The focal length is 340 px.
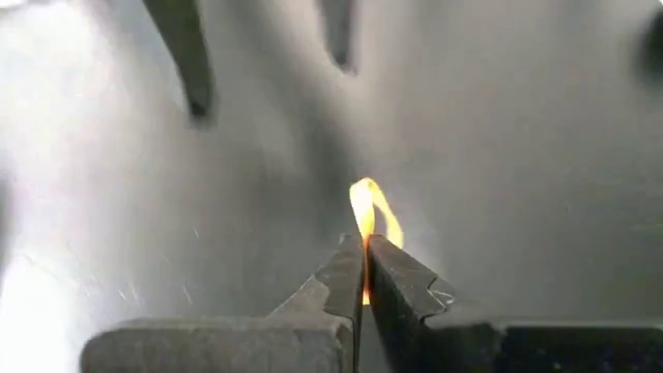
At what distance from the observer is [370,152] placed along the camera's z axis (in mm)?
219

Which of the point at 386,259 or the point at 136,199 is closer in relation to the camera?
the point at 386,259

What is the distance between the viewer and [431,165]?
21.1 cm

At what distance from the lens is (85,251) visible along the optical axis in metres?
0.223

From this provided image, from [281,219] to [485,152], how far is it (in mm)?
135

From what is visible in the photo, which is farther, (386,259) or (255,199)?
(255,199)

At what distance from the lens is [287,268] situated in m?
0.202

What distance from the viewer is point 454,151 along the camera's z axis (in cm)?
21.2

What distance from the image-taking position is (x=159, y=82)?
0.853 feet

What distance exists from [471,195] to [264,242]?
0.130 metres

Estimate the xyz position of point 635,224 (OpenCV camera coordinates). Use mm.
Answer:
(169, 19, 186)

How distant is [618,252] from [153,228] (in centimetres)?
27.9

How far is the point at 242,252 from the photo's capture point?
209 mm

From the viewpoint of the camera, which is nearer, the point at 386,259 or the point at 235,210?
the point at 386,259

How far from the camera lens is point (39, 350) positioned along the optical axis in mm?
205

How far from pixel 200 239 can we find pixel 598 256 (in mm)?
234

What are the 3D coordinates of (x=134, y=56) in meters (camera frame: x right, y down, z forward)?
(-0.164, -0.109, 0.271)

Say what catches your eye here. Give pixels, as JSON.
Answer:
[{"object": "orange rubber band", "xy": [369, 220]}]
